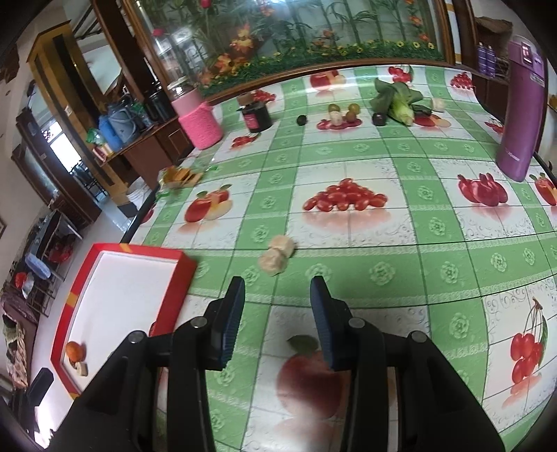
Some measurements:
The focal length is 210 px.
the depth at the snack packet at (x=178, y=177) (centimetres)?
37
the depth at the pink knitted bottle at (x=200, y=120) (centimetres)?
42
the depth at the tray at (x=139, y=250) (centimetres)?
25
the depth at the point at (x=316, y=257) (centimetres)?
20
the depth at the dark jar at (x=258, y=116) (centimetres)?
41
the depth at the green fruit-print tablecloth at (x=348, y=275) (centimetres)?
18
